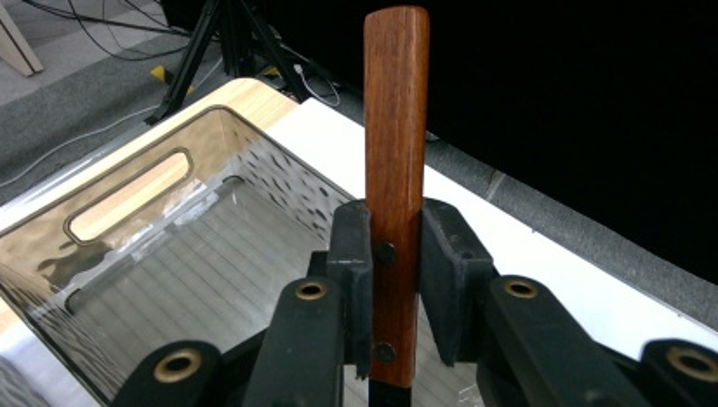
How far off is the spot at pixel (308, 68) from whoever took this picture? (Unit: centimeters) 140.7
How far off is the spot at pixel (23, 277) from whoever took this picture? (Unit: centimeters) 21.1
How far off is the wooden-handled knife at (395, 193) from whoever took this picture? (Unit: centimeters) 8.7
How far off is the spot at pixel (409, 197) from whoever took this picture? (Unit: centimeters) 8.7
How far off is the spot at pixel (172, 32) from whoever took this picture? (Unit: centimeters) 147.6
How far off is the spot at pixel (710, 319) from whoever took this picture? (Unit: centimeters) 106.3
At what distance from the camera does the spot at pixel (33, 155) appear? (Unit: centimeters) 109.0
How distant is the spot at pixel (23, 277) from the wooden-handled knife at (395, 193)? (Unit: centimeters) 23.6
